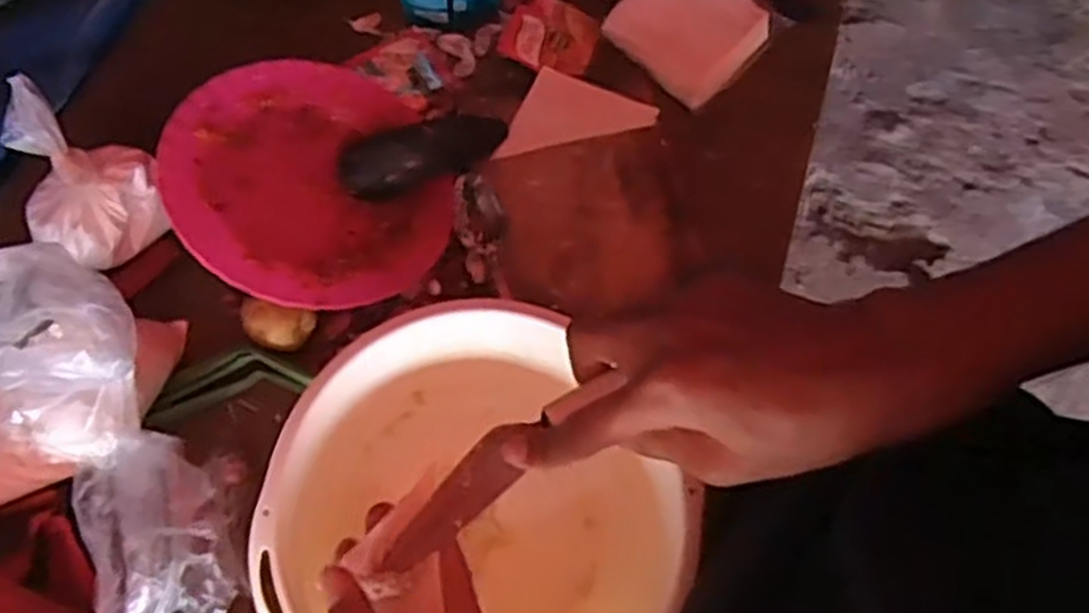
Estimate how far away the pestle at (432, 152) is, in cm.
71.2
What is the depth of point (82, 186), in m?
0.605
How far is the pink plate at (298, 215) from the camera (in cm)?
69.4
